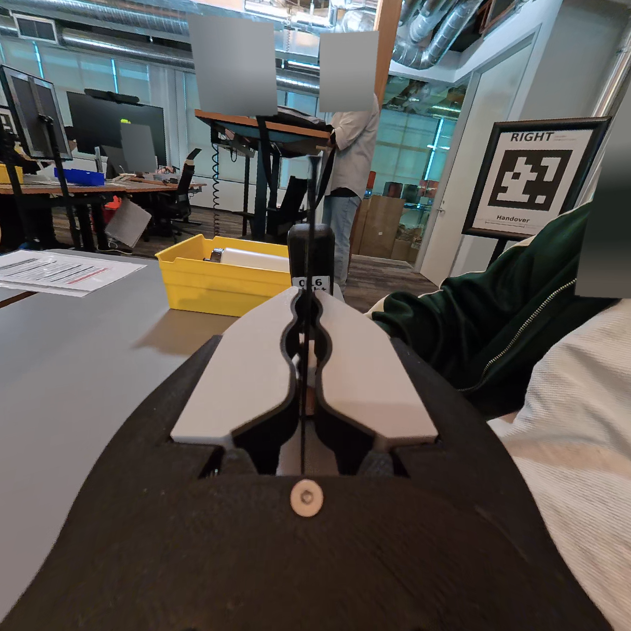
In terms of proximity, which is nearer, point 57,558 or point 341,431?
point 57,558

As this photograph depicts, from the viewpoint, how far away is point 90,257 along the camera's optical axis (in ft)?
2.239

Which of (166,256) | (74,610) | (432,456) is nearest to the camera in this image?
(74,610)

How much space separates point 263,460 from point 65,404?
8.54 inches

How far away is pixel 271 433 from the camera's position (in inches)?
2.72

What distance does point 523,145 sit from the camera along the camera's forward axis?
76.4 cm

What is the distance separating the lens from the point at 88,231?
106.76 inches

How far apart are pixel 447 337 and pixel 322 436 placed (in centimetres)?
37.3

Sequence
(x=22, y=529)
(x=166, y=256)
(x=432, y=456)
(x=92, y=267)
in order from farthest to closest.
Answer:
(x=92, y=267) → (x=166, y=256) → (x=22, y=529) → (x=432, y=456)

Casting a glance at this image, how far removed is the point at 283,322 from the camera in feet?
0.330

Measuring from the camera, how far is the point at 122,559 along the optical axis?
1.70 inches

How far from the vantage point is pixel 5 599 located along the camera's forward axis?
15.9cm

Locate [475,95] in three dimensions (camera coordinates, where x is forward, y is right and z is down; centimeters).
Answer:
(322.0, 187.3, -259.0)

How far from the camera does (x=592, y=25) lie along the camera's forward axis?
2112mm

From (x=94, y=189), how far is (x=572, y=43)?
398.9cm

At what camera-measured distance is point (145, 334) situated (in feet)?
1.369

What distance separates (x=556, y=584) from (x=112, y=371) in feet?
1.351

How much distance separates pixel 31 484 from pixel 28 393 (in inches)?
4.83

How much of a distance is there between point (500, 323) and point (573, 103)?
3.246m

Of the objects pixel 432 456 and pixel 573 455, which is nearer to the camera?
pixel 432 456

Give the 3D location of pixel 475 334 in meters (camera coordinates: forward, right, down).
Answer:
(0.392, 0.225, 0.026)

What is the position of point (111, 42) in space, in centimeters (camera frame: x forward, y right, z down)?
(467.7, -356.6, -476.6)
